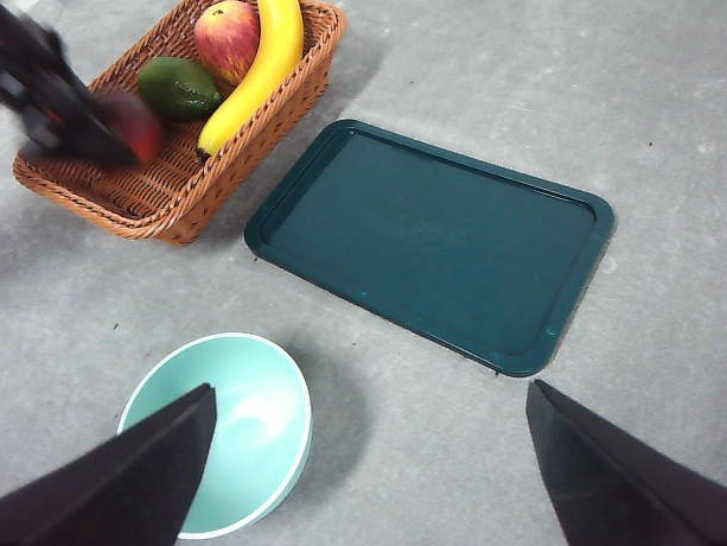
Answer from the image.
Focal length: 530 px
Along the camera's viewing axis, the dark green tray located at (432, 242) is 0.421 metres out.
The estimated depth of the point at (633, 455) from the camera is 0.086 metres.
Along the camera's viewing axis, the dull green fruit located at (177, 89) is 0.496 metres out.
The direct distance between the banana located at (253, 71) and the dull green fruit located at (177, 89) works out to 0.074 metres.
Looking through the camera, the apple located at (225, 38) is about 0.500 metres away.
